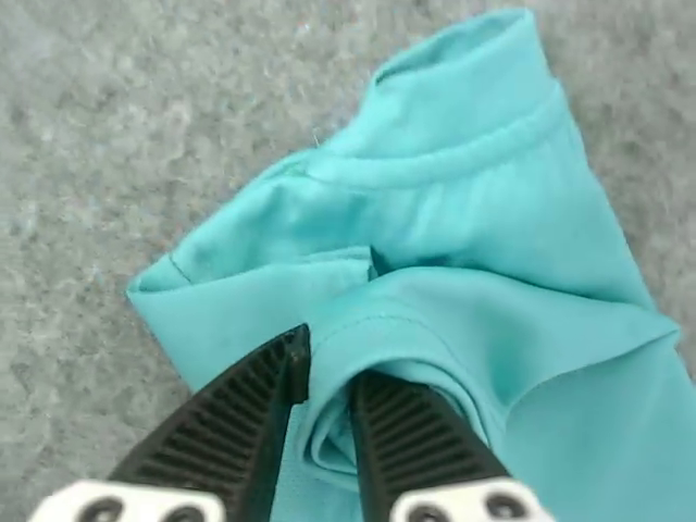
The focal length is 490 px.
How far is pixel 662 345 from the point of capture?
5.74 inches

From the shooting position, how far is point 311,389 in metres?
0.115

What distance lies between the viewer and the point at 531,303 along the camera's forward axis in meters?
0.134

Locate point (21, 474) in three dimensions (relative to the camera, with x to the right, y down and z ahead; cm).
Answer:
(-11.2, 7.1, 16.1)

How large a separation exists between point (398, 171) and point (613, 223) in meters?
0.063

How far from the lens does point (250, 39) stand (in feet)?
0.458

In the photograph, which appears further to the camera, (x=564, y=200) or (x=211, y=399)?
(x=564, y=200)

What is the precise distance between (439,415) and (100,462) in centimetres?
12.6

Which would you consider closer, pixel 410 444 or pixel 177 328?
pixel 410 444

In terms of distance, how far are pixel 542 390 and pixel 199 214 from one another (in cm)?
11.4

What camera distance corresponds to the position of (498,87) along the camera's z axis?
12.8 centimetres

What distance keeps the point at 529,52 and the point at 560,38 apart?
0.026 m

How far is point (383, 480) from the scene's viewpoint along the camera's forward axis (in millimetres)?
84

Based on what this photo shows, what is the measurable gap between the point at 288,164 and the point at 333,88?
2.6 cm

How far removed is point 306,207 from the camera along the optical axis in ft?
0.428

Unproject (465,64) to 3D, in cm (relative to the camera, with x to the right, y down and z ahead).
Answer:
(2.8, -5.1, 12.7)

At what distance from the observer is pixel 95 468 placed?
0.163 m

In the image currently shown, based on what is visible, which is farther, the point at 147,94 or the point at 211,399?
the point at 147,94

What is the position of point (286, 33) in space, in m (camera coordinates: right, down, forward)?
(-0.020, -0.065, 0.140)

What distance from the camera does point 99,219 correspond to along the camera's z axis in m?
0.147

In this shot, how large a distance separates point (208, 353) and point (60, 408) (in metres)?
0.063
